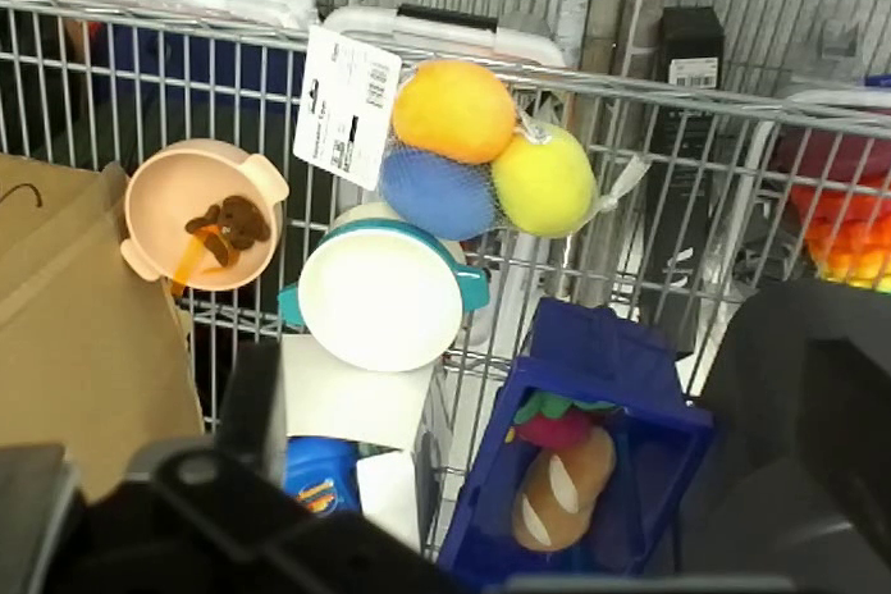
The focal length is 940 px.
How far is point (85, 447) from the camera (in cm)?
71.9
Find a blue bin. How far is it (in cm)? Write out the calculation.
Location: (597, 359)
Edges: (488, 426), (677, 508)
Apparent size = √((677 − 488)² + (508 − 426)²) = 206 px
Real size ≈ 13.4 cm
Distance from the camera = focal length × real size ÷ apparent size = 940 × 13.4 ÷ 206 = 61.1 cm
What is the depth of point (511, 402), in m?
0.631
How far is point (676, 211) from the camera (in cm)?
91.3
